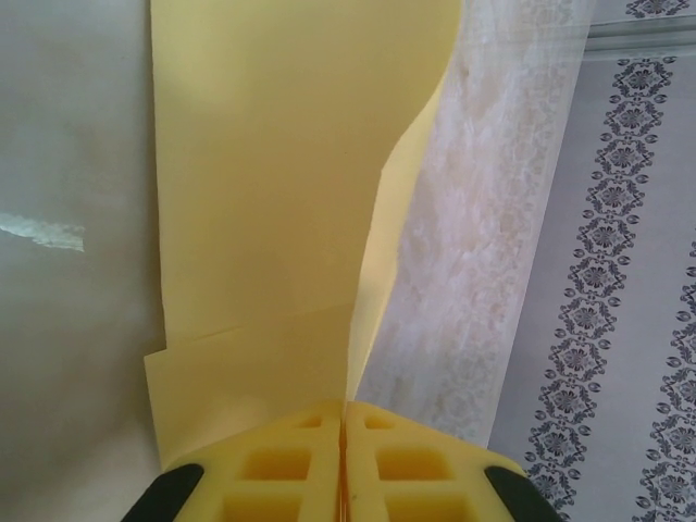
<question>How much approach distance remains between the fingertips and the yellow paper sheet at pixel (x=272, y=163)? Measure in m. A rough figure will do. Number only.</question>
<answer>0.04</answer>
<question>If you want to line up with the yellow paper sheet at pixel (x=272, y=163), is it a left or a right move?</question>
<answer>left</answer>
